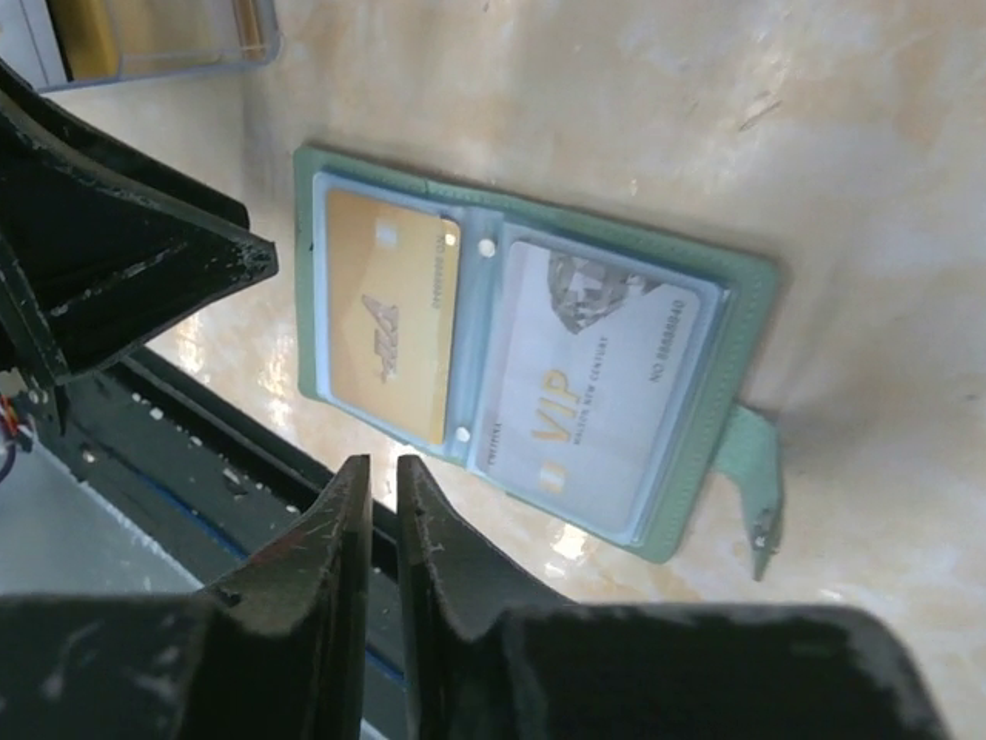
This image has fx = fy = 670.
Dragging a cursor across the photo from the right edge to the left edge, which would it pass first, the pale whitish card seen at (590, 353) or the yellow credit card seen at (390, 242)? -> the pale whitish card
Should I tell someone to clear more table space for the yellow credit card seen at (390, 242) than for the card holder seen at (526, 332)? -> no
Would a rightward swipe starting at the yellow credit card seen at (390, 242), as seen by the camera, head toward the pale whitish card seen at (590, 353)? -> yes
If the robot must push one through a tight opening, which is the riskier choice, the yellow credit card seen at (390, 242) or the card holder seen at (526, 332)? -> the card holder
